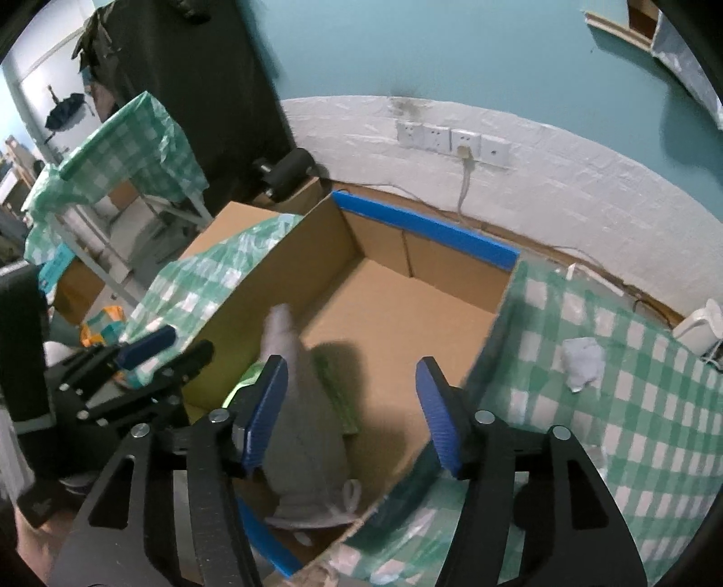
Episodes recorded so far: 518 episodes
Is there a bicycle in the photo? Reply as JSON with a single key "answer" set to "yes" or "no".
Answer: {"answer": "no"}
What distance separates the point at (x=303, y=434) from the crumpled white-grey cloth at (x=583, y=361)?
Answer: 10.8 inches.
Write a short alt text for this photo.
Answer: Black gripper fingers with blue pads reach towards an open cardboard box holding a greyish cloth, beside a green checked table cover.
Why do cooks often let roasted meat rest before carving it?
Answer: Resting helps the meat hold on to its juices, so less runs out when it is cut.
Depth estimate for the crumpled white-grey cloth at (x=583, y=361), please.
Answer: 7.9 inches.
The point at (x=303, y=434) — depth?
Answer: 7.8 inches.
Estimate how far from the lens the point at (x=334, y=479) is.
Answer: 7.3 inches.
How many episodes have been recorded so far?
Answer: 518 episodes
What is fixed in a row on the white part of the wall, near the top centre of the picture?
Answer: It is a row of white electrical sockets, with a plug in one of them.
